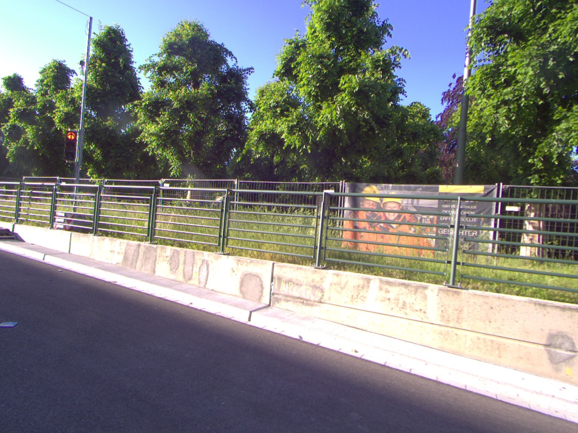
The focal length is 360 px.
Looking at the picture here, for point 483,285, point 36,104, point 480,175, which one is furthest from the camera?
point 36,104

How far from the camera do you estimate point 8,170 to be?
24.2m

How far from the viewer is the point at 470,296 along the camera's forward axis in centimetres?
470

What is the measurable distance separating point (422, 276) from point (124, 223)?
6986mm

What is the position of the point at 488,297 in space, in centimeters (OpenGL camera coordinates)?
(254, -100, -462)

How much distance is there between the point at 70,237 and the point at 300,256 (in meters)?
6.44

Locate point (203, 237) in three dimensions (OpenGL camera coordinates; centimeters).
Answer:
(-192, -47, -788)

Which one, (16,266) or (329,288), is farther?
(16,266)

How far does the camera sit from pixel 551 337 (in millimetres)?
4295

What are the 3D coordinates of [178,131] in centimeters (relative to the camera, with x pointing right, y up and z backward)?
(-461, 342, -1478)

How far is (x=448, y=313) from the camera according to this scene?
189 inches

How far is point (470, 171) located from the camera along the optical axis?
16.6 metres

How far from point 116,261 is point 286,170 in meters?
15.5

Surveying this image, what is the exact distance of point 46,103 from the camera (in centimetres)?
2232

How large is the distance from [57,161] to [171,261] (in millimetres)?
21590

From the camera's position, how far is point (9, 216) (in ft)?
38.6

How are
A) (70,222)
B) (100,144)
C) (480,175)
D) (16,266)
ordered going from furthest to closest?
(100,144) > (480,175) > (70,222) > (16,266)

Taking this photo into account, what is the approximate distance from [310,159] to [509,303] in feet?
33.4

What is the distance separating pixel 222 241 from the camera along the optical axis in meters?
7.06

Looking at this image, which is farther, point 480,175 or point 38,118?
point 38,118

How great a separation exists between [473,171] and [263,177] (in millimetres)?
12018

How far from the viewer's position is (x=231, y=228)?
7.72 m

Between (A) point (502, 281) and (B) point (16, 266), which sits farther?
(B) point (16, 266)
